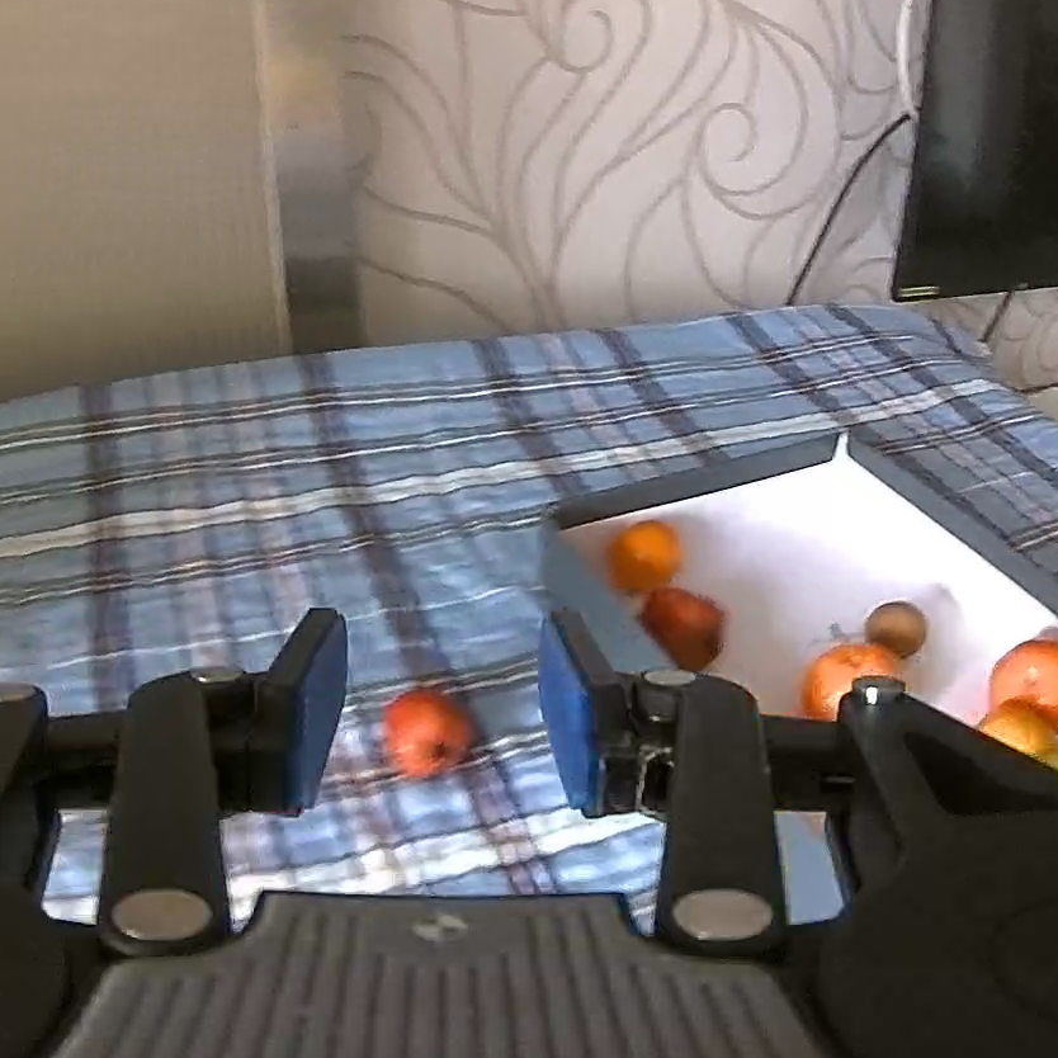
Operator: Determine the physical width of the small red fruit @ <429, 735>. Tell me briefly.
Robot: That'd be about 0.031 m.
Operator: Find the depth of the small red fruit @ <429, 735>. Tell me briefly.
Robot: It's roughly 0.318 m from the lens.
